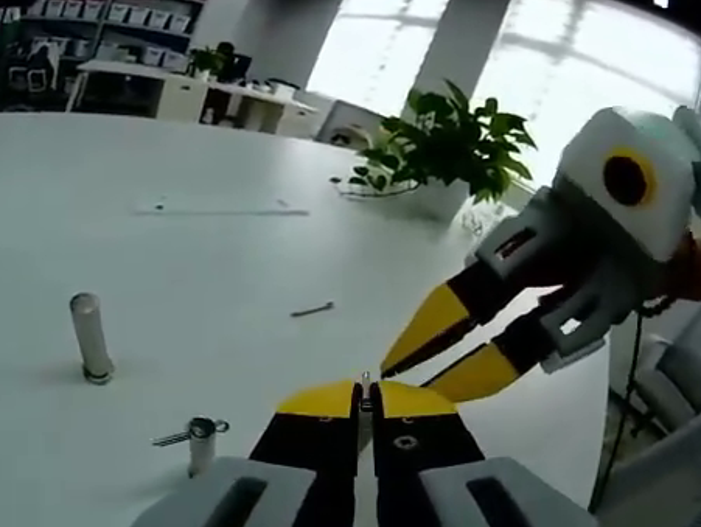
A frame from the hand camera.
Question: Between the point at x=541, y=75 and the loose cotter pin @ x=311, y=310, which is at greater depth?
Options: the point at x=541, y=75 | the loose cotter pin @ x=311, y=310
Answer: the point at x=541, y=75

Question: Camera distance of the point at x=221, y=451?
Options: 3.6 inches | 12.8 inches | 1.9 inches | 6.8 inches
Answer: 6.8 inches

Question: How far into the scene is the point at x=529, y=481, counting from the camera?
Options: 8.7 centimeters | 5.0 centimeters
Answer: 5.0 centimeters

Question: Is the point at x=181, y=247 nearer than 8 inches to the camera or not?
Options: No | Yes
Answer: No

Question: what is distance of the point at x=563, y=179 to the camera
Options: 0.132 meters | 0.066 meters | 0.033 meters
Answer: 0.132 meters

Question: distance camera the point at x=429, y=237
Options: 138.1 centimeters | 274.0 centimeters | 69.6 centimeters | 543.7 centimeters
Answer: 69.6 centimeters

